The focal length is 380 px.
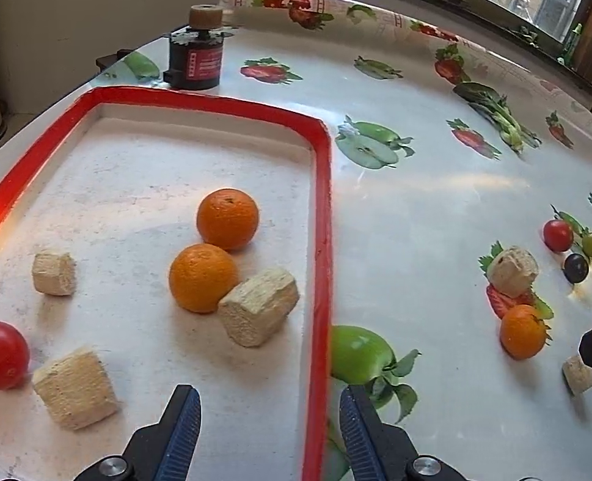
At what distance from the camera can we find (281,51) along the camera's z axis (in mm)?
503

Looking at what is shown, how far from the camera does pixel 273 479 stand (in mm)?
138

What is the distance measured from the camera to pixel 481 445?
0.550 ft

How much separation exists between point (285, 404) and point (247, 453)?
0.030 m

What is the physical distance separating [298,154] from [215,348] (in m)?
0.185

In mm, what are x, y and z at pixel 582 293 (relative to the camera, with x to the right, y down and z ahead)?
(280, 38, 286)

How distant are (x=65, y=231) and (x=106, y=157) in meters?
0.079

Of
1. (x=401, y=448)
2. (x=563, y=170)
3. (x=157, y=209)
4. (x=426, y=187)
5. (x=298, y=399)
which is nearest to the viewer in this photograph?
(x=401, y=448)

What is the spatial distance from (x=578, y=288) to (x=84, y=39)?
184.8 cm

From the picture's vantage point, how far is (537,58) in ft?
3.587

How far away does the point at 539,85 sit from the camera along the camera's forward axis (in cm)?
58.6

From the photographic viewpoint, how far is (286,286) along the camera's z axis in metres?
0.180

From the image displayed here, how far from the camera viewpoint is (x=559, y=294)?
0.898 ft

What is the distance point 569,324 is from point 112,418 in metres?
0.335

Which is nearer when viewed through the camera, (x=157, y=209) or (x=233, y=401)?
(x=233, y=401)

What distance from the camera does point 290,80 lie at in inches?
16.73

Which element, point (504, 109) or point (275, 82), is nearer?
point (275, 82)

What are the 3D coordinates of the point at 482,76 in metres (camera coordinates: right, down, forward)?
(0.353, -0.320, 0.604)

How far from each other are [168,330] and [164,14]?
4.965 feet

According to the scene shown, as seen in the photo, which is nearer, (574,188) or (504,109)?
(574,188)

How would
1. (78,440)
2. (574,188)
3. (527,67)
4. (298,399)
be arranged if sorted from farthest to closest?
(527,67), (574,188), (298,399), (78,440)

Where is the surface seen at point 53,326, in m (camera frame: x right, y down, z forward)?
(-0.124, 0.040, 0.160)

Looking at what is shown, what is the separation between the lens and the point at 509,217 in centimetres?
33.0
